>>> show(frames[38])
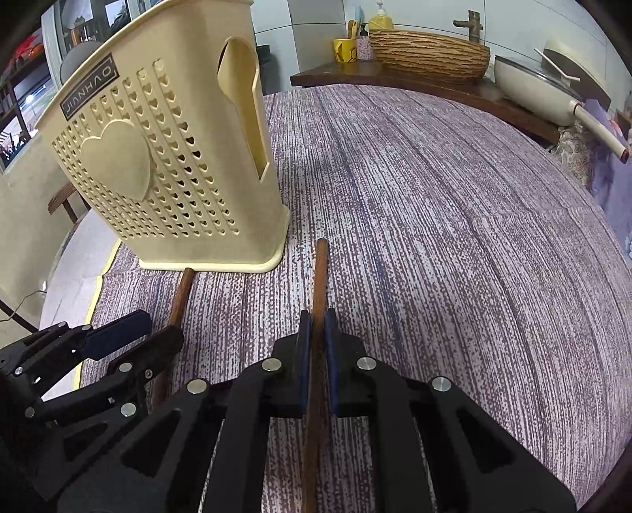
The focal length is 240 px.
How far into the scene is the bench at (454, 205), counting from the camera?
0.172 m
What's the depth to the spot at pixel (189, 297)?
0.148 m
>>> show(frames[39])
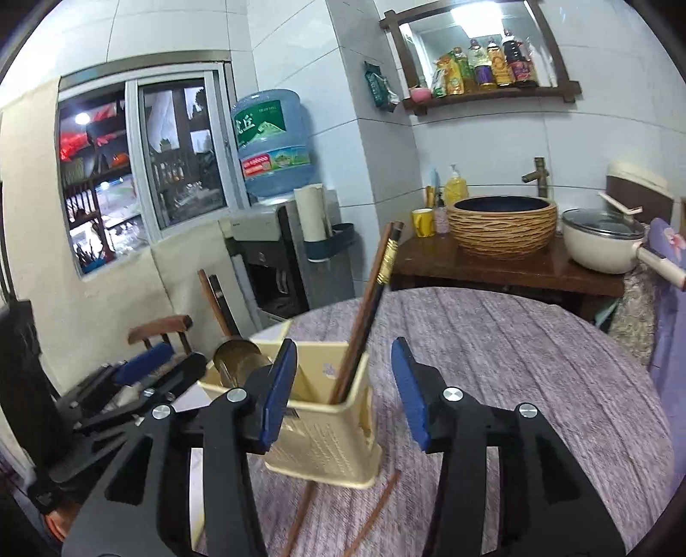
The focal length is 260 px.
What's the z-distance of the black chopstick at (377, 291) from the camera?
0.191 m
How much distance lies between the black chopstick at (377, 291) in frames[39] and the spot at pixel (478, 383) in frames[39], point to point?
0.241 m
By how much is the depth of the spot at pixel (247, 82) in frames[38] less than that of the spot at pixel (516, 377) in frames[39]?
0.196 m
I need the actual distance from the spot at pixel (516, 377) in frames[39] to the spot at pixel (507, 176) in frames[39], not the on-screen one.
0.870 m
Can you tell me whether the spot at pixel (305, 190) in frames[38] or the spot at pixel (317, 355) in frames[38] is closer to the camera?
the spot at pixel (317, 355) in frames[38]
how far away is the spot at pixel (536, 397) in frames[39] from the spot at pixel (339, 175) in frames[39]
0.869 m
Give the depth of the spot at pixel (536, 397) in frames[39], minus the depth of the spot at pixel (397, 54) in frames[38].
-0.199 m
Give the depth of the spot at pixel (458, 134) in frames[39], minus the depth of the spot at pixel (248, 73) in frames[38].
0.808 m
